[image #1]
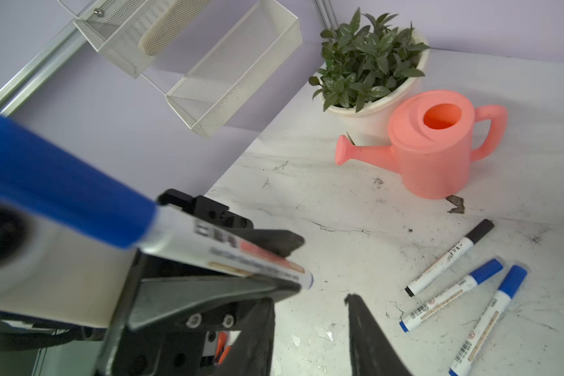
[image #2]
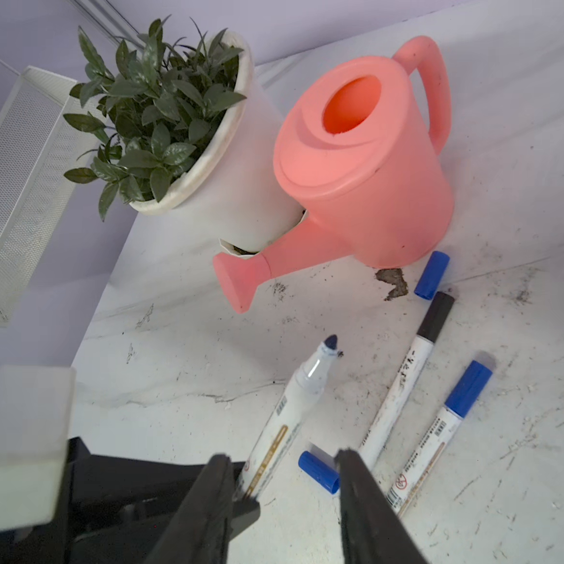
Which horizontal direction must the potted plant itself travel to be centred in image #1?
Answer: Left.
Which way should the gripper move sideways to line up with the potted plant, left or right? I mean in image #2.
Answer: Left.
